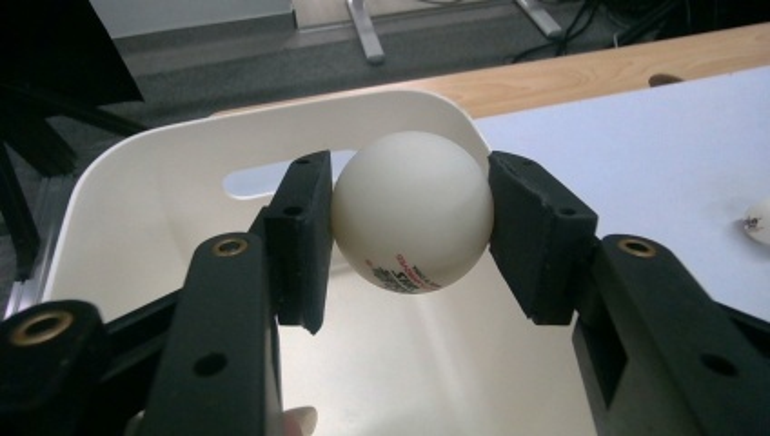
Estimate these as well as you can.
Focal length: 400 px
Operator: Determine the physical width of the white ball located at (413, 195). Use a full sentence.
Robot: To fit around the white ball located at (413, 195), the fingers should spread 4.3 cm.
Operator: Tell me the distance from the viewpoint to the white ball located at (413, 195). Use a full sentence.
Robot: The distance from the camera to the white ball located at (413, 195) is 10.1 cm.
